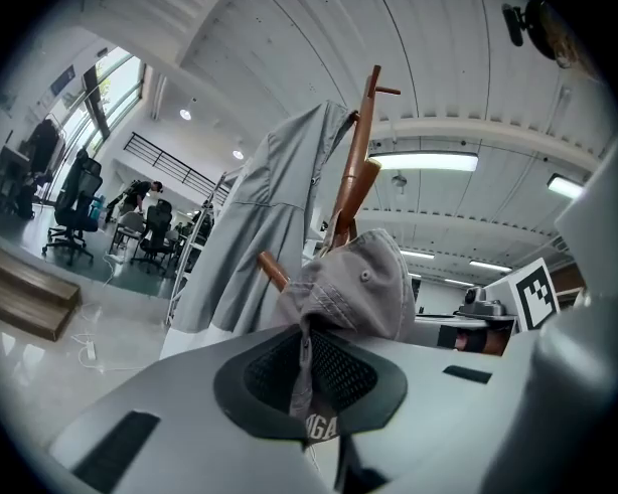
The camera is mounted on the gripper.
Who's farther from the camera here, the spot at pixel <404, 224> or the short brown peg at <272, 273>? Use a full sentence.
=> Between the spot at pixel <404, 224> and the short brown peg at <272, 273>, the object deeper in the scene is the spot at pixel <404, 224>.
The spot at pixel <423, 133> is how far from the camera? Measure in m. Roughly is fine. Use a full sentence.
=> The range from the camera to the spot at pixel <423, 133> is 1.11 m.
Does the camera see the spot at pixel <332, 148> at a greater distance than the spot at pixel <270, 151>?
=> yes
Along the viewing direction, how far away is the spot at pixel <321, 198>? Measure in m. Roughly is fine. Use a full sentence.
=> Relative to the camera, the spot at pixel <321, 198> sits at a depth of 3.40 m.
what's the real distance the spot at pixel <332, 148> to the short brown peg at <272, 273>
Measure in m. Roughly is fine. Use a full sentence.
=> The real-world distance between the spot at pixel <332, 148> and the short brown peg at <272, 273> is approximately 0.25 m.
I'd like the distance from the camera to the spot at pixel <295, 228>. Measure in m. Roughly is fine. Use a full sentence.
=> Along the camera's viewing axis, the spot at pixel <295, 228> is 0.21 m out.
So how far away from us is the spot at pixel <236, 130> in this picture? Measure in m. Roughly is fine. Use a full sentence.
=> The estimated depth of the spot at pixel <236, 130> from the camera is 1.73 m.
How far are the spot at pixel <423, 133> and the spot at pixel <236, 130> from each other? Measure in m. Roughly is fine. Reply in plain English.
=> Straight-line distance, the spot at pixel <423, 133> to the spot at pixel <236, 130>: 2.34 m.
